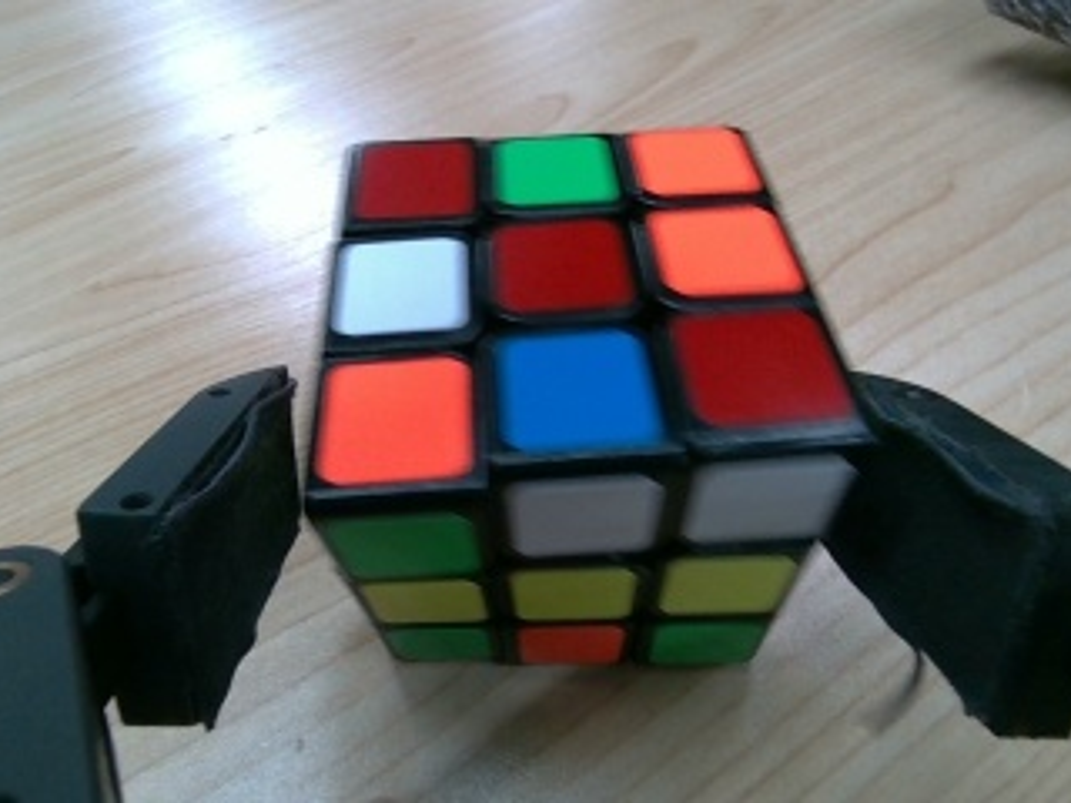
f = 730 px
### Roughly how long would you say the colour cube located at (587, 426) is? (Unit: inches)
close to 2.9 inches

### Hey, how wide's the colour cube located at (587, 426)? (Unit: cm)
I'd estimate 5.0 centimetres.

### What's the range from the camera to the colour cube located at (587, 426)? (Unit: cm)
It's 6.6 centimetres away.

